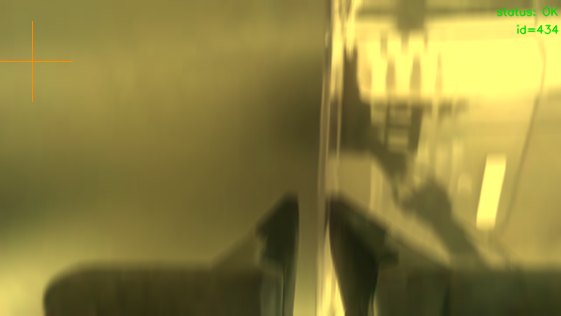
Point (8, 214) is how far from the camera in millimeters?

159 mm

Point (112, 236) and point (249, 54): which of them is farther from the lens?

point (112, 236)

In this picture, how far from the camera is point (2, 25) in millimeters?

132 mm

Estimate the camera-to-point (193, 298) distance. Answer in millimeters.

34 mm

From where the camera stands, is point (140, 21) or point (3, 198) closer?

point (140, 21)

